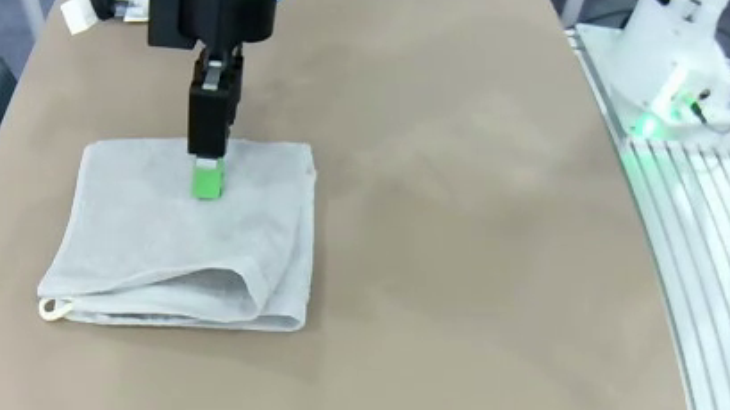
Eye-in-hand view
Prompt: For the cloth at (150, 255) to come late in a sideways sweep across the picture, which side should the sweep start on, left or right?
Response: Right.

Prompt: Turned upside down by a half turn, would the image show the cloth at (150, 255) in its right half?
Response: Yes.

